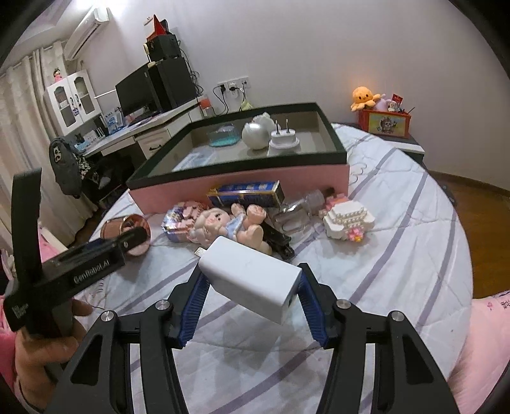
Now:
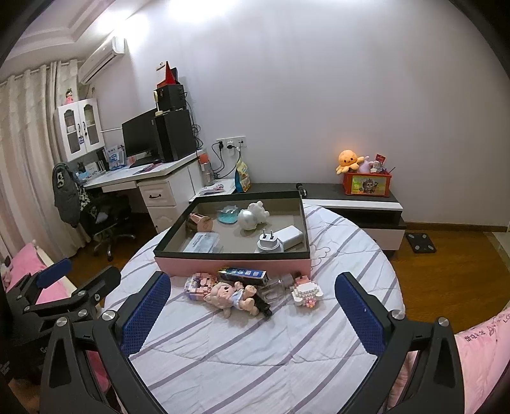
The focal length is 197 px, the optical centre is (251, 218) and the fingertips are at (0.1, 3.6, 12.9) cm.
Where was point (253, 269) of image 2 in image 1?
[260, 182]
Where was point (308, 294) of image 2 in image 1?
[352, 219]
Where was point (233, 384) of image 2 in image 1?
[229, 384]
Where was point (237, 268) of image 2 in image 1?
[235, 184]
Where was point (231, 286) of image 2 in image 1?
[226, 212]
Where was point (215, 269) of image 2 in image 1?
[205, 193]
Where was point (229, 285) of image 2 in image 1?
[224, 211]
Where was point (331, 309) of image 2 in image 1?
[387, 245]
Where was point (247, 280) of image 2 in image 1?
[250, 198]
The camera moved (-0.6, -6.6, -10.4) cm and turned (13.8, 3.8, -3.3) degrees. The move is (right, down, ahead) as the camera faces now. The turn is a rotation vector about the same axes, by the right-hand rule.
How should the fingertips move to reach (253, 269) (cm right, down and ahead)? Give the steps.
Same point in image 1: (260, 182)
Lens distortion: small
Without the rotation = (260, 182) rotated by (-13.8, -3.8, 3.3) degrees = (248, 230)
Disparity in y = 230 - 269 = -39 px
Pixels from centre = 230 - 218 = 12 px
Depth = (focal length * move down - pixels from centre * move ahead) / disparity = (197 * (-6.6) - 12 * (-10.4)) / (-39) = (-1300.2 - (-124.8)) / (-39) = -1175.4 / (-39) = 30.1 cm
Right of the camera ≈ 0.3 cm
Down from the camera ≈ 7.9 cm
Offset = (right, down, depth) - fingertips = (0.3, 7.9, 30.1) - (0.1, 3.6, 12.9) = (0.2, 4.3, 17.2) cm
Would the fingertips close on that exact spot? no
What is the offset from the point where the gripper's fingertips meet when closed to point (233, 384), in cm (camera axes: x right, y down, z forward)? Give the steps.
Same point in image 1: (229, 384)
Lens distortion: too large to triangulate
Depth by eye ≈ 16.9 cm
Right of the camera ≈ -2.1 cm
Down from the camera ≈ 19.5 cm
Offset = (right, down, depth) - fingertips = (-2.1, 19.5, 16.9) - (0.1, 3.6, 12.9) = (-2.2, 15.9, 4.0) cm
Would the fingertips close on that exact spot? no
